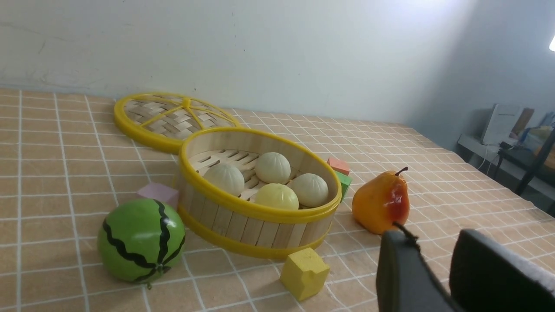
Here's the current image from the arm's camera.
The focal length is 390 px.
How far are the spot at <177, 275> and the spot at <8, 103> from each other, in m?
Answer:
Around 0.395 m.
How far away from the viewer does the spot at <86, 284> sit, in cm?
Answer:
Approximately 34.4 cm.
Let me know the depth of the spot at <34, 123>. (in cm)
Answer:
Looks like 54.3 cm.
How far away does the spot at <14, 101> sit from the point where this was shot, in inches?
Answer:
It's 22.8 in away.
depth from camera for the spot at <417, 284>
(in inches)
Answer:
The camera is 3.5 in from the spot at <417, 284>.
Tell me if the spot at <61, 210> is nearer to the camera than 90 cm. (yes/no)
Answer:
Yes.
